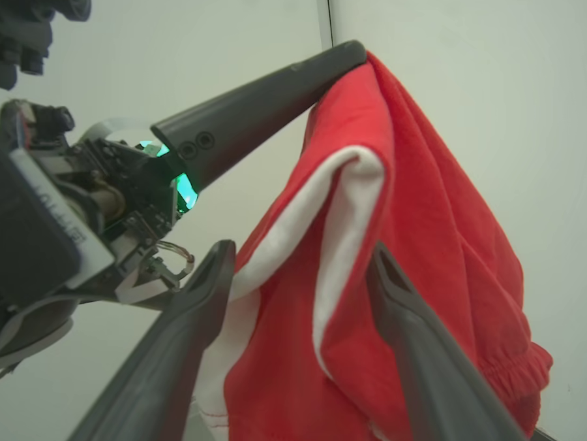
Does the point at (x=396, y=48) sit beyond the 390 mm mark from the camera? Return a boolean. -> True
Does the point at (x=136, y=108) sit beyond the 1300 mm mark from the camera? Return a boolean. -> False
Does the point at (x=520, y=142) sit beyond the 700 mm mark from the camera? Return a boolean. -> False
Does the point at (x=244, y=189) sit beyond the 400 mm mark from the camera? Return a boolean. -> True
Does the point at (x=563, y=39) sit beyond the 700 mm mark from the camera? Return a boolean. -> False
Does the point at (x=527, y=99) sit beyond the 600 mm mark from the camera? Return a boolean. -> False
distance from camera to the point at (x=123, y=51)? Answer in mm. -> Around 600 mm
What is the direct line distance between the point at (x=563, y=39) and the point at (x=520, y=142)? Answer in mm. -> Around 133 mm
